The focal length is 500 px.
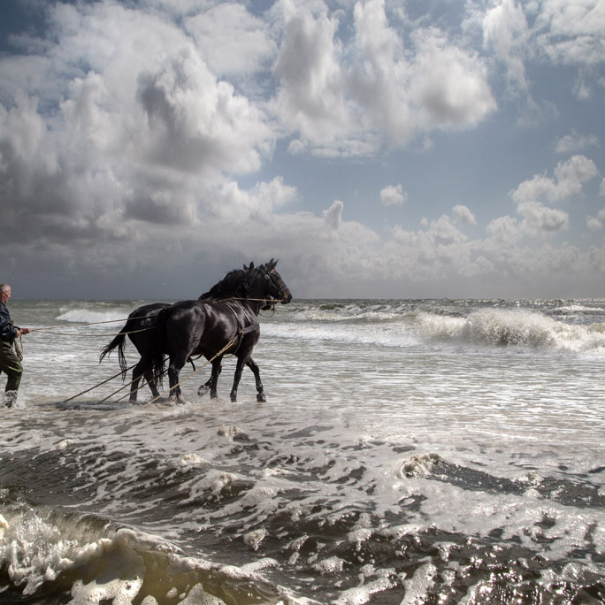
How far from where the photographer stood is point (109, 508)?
3.24m

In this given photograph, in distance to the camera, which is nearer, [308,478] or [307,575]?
[307,575]

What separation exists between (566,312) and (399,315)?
15644 millimetres

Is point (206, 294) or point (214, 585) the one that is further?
point (206, 294)

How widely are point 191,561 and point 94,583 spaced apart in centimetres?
45

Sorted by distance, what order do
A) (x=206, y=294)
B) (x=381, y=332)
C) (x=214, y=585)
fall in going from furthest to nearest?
(x=381, y=332), (x=206, y=294), (x=214, y=585)

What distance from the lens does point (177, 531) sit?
2875 mm

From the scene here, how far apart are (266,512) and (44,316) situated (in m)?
49.7

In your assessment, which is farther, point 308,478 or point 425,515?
point 308,478

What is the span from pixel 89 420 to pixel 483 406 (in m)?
5.35

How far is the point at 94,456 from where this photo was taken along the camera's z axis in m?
4.40

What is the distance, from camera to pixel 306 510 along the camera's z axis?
317 centimetres

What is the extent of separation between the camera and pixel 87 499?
11.2ft

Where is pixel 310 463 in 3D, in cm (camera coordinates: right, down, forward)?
(7, 140, 434)

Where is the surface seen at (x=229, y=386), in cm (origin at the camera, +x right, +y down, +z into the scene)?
(-141, 163, 953)

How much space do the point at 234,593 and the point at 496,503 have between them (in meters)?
1.99

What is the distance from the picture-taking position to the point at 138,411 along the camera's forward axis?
6.69 meters

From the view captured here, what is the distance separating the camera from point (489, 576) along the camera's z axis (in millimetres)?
2438

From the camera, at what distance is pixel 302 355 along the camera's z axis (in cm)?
1536

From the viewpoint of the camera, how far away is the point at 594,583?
2.41 metres

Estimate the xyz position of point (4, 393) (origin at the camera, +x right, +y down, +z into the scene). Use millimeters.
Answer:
(-4383, 1340, 7152)

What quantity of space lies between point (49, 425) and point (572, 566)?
536cm

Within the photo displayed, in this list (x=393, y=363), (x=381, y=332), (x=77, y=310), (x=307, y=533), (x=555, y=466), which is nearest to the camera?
(x=307, y=533)
